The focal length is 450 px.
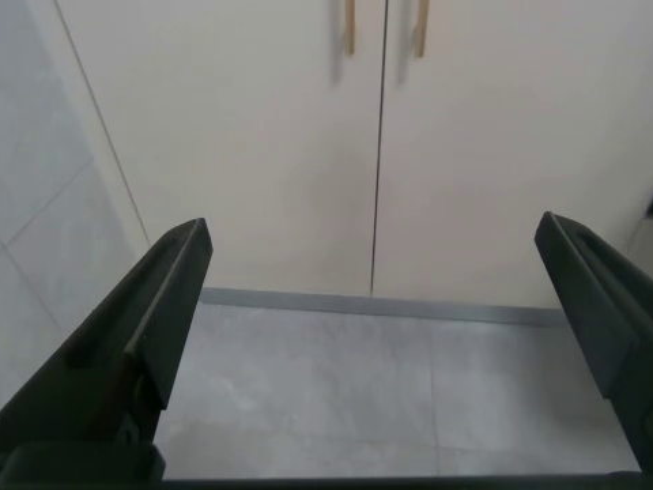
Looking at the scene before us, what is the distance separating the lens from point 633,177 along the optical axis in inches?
24.92

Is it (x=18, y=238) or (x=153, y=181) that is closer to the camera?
(x=18, y=238)

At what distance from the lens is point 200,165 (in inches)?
27.22

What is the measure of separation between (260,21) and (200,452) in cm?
68.5

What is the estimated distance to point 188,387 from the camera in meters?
0.85

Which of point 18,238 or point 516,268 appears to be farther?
point 516,268

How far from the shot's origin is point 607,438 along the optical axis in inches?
29.45

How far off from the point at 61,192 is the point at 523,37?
64.8cm

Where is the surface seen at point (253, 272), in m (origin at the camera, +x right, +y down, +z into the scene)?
(-0.139, 0.053, 0.846)

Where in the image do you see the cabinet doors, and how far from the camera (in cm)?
[453,123], 60.6 cm

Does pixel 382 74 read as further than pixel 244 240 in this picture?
No

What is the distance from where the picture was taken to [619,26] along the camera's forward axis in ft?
1.65

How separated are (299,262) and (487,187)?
0.35 meters

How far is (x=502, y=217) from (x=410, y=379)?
0.36m

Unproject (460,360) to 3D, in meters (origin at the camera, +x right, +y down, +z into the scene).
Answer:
(0.271, 0.232, 0.875)

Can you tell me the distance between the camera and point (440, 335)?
0.92 m

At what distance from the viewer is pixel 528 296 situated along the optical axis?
2.709ft

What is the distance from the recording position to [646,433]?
0.08 m
